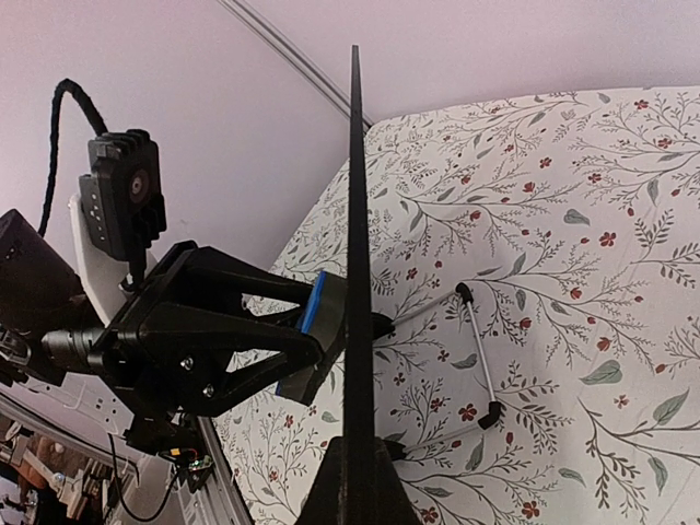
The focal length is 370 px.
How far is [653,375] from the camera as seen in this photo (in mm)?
196

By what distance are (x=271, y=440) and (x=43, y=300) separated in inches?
14.60

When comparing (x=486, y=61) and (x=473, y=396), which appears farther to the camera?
(x=486, y=61)

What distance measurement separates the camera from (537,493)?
210 mm

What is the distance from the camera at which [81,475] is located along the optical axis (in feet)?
3.35

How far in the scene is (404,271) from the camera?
463 millimetres

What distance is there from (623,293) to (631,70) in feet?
0.99

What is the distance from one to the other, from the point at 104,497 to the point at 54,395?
773mm

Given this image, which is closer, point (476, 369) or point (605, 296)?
point (605, 296)

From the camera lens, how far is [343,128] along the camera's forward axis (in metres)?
0.88

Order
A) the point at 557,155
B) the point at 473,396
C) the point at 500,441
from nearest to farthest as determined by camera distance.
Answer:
the point at 500,441 < the point at 473,396 < the point at 557,155

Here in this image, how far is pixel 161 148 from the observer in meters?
0.66

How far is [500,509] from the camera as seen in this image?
22.2 cm

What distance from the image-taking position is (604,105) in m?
0.35

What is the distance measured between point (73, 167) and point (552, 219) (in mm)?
790

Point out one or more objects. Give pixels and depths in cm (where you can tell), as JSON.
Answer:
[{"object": "whiteboard", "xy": [357, 219], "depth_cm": 10.6}, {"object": "thin wire stand", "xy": [480, 352]}, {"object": "eraser", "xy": [319, 328], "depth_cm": 15.5}]

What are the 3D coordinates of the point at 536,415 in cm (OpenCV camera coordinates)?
(14.4, 12.0, 24.9)

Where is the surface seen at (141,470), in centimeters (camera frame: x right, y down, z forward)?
(-50.9, 51.0, 70.6)
